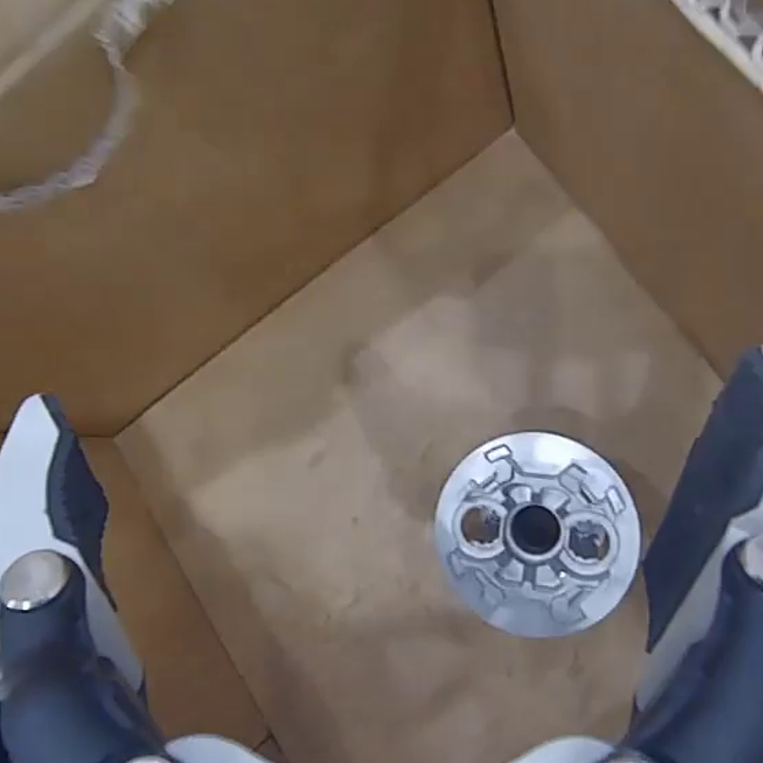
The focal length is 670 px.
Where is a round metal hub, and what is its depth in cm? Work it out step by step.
Pixel: (532, 521)
Edges: (537, 432), (537, 636)
Size in the image = 636 - 432 = 204 px
Real size: about 5.6 cm
Distance = focal length * real size / size in the image = 670 * 5.6 / 204 = 18.4 cm
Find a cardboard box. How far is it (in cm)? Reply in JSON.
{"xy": [223, 49], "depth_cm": 15.4}
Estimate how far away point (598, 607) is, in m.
0.185
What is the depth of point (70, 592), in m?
0.082
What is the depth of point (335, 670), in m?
0.258
